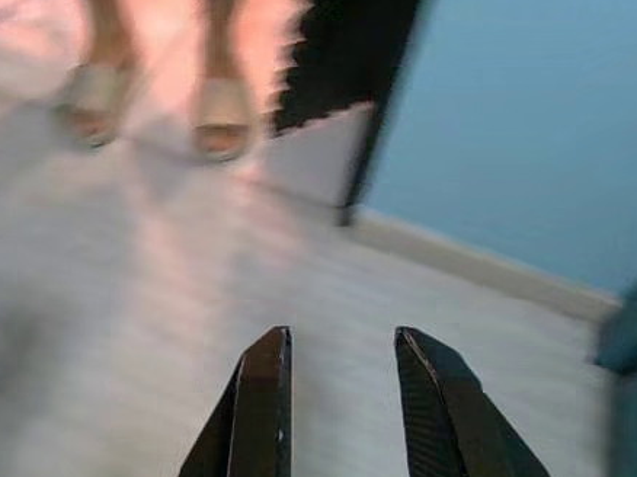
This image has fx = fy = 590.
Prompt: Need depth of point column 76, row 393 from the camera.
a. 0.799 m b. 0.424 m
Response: a

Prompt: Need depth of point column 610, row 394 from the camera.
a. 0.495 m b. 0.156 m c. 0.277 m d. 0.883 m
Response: d

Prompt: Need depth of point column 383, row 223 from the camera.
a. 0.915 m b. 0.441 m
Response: a

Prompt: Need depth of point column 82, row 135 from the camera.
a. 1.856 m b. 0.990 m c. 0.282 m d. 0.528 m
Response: b

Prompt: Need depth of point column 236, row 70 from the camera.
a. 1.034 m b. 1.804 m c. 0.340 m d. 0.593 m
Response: a

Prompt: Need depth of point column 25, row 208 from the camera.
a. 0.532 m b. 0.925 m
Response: b

